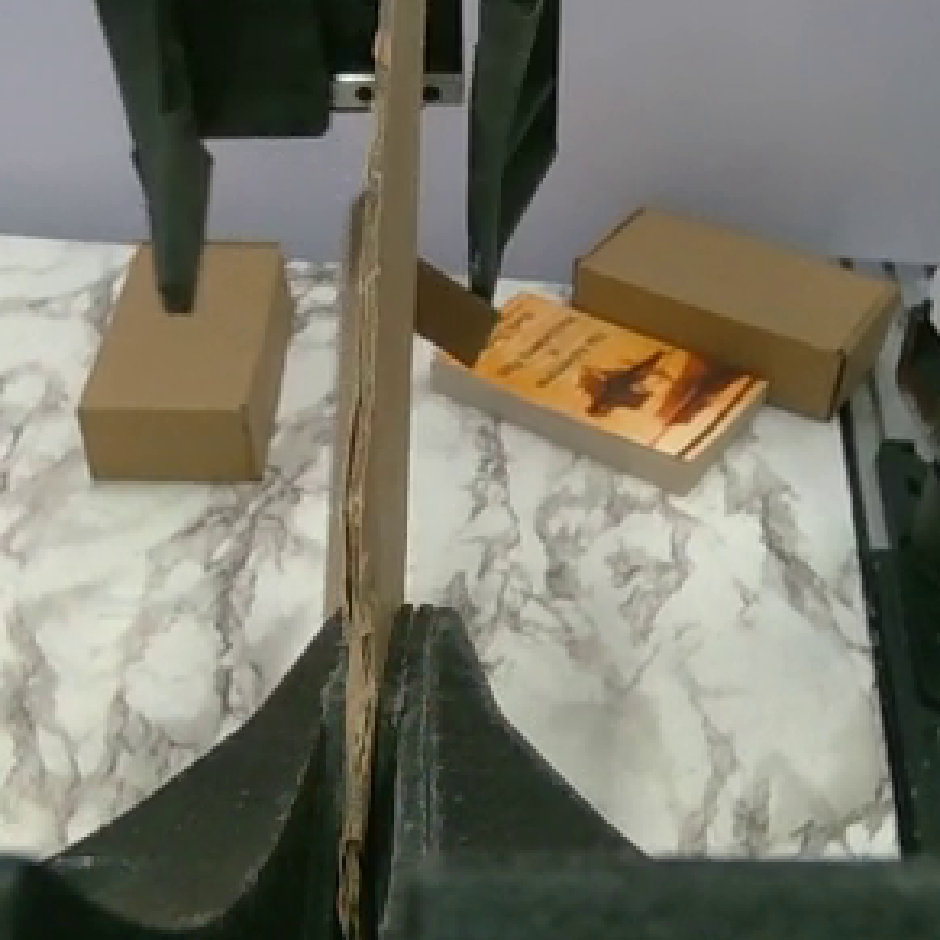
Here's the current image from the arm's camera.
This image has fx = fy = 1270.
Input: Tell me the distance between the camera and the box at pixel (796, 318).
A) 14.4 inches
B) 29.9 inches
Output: B
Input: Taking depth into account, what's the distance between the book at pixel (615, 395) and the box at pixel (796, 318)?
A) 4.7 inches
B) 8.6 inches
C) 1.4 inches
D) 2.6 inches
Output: A
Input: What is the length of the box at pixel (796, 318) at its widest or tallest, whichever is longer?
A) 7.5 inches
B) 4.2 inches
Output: A
